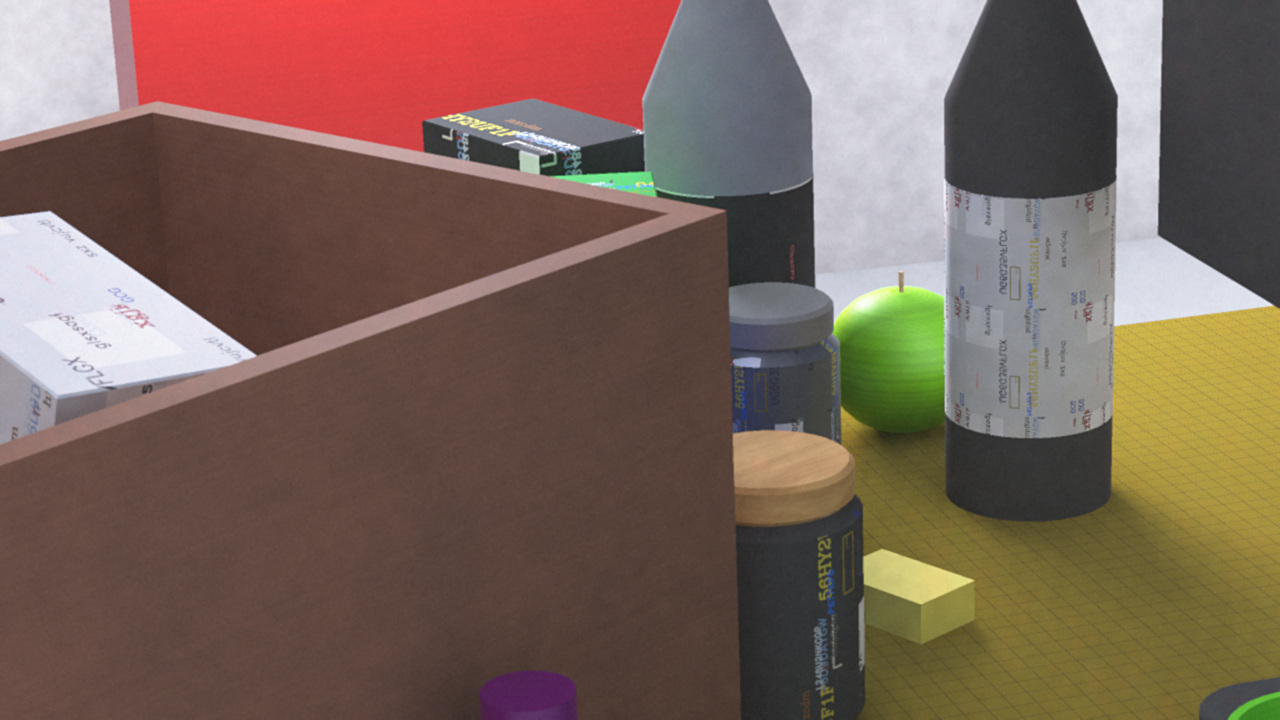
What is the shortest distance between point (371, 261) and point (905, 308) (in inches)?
14.53

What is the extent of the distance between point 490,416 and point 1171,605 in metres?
0.401

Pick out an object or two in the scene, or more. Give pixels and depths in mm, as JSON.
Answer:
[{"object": "block", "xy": [914, 597], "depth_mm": 1149}]

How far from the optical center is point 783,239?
1259mm

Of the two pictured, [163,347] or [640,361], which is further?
[640,361]

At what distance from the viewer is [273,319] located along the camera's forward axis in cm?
111.5

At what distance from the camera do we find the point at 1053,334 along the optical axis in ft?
4.072

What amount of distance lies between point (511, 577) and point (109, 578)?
166 millimetres

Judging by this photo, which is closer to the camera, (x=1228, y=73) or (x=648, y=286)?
(x=648, y=286)

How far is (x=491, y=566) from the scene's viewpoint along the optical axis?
0.902 meters

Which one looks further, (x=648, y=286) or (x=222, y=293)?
(x=222, y=293)

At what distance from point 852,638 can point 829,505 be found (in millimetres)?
57

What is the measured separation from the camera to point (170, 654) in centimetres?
80.5

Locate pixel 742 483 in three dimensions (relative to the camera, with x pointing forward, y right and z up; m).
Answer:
(1.034, 0.038, -0.045)

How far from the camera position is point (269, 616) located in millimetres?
831

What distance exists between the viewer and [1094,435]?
126.7 cm

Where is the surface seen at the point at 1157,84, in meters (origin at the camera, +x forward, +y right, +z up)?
(3.889, 0.712, 0.379)

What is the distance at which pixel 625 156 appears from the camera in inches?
51.70
